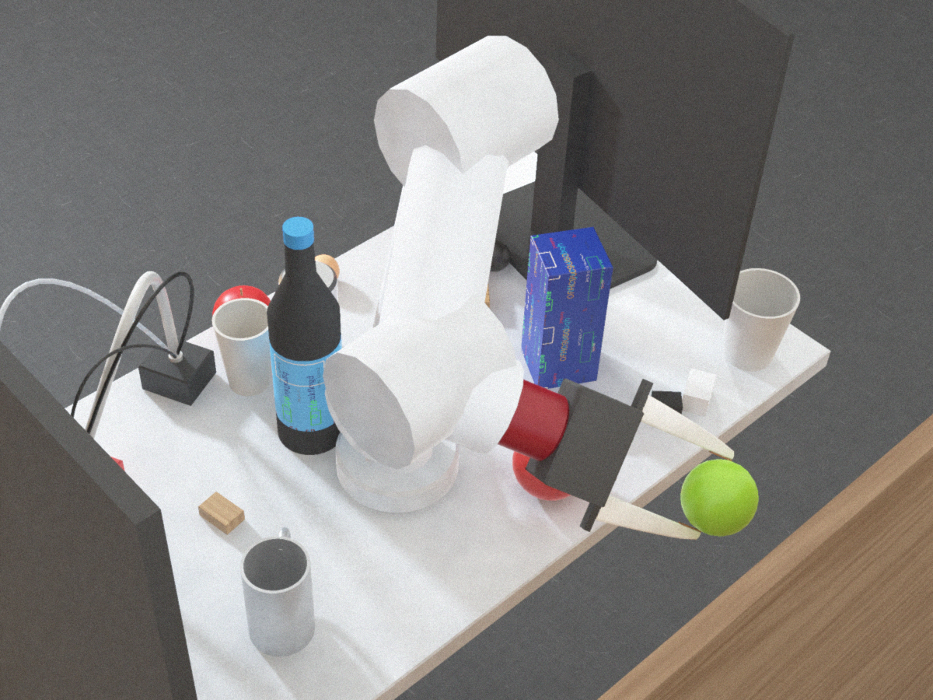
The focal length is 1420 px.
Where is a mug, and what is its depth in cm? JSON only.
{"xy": [282, 610], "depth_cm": 134.1}
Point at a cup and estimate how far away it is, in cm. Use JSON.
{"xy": [244, 353], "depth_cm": 157.6}
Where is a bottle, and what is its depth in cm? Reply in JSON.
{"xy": [302, 345], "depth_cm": 145.5}
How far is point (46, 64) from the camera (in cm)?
329.7
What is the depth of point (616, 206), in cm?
169.9
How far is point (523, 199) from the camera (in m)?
1.890
